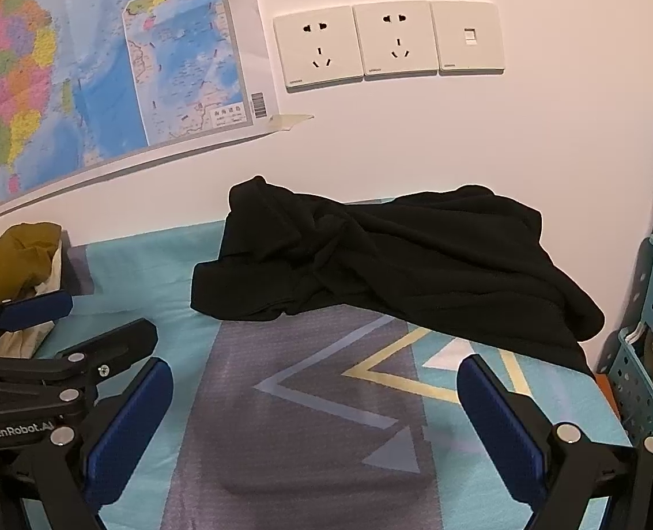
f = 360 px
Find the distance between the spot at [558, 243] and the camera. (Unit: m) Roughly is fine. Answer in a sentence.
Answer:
The z-distance from the camera to the spot at [558, 243] is 0.45 metres.
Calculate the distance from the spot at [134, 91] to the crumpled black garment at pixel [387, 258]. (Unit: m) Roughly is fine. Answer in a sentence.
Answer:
Going straight from the spot at [134, 91] to the crumpled black garment at pixel [387, 258] covers 0.34 metres.
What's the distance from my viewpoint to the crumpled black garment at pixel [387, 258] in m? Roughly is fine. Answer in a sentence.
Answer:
The distance from the camera to the crumpled black garment at pixel [387, 258] comes out to 0.30 metres.
